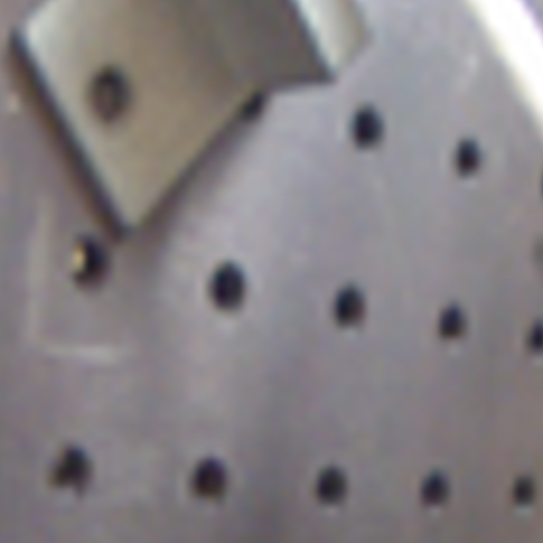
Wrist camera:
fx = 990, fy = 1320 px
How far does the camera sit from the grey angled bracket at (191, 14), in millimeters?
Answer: ~155 mm.
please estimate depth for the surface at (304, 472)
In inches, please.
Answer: ~6.9 in.
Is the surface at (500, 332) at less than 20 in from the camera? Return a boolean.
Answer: True
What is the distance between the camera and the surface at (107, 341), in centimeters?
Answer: ~15.5 cm.
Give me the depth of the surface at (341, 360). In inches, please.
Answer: ~7.0 in.
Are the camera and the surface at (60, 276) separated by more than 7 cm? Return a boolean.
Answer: True
